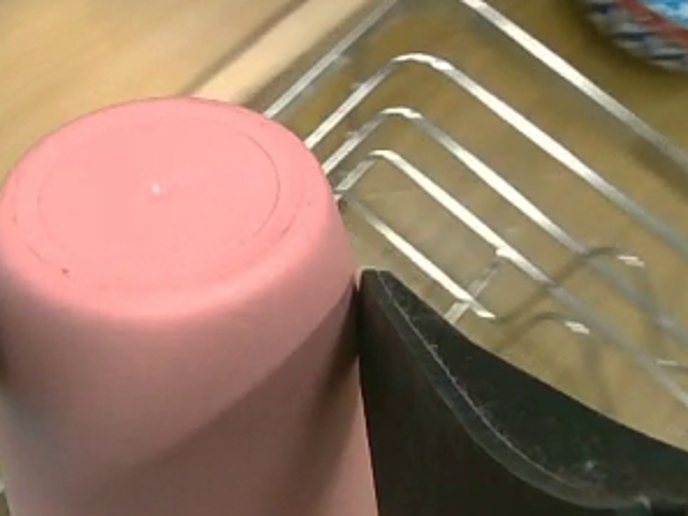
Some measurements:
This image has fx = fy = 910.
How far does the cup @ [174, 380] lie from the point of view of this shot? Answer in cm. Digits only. 12.9
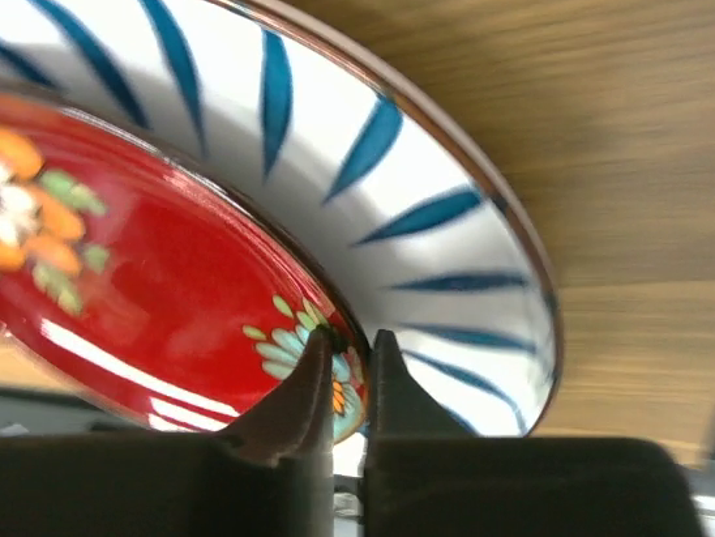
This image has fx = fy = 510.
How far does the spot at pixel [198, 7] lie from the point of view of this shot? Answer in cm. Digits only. 10.0
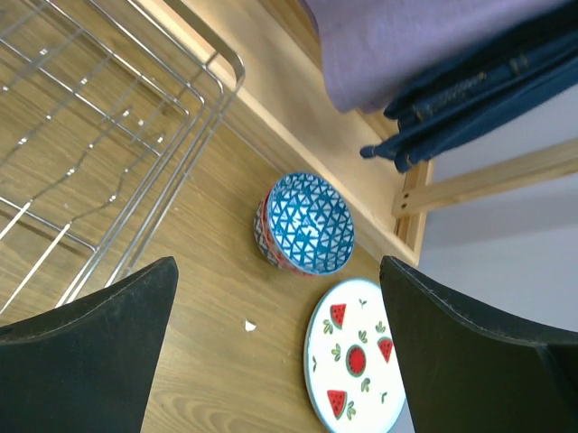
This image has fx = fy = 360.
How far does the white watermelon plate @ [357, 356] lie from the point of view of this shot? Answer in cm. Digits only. 47.4
